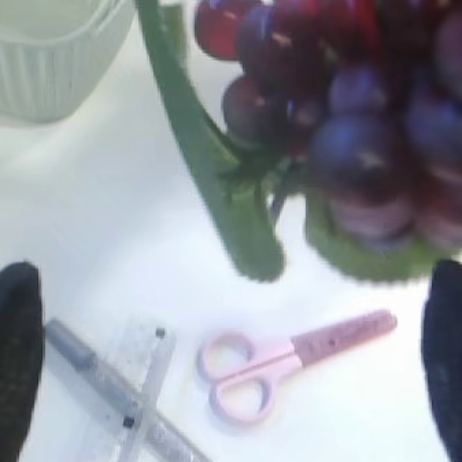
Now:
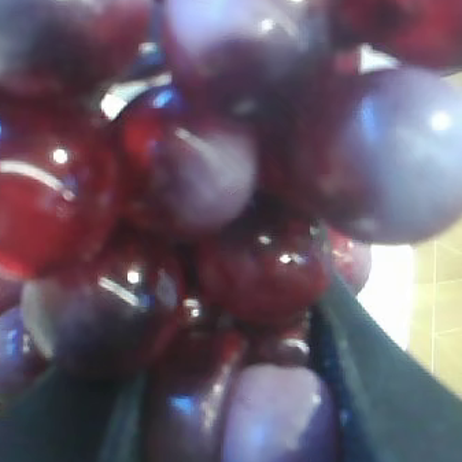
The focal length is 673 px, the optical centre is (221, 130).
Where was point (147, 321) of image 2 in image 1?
moved
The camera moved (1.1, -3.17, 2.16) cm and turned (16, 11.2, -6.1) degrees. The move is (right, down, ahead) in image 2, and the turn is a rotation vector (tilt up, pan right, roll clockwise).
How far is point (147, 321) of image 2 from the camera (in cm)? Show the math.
Same point in image 1: it moved, so can't triangulate
Estimated depth ≈ 7.9 cm
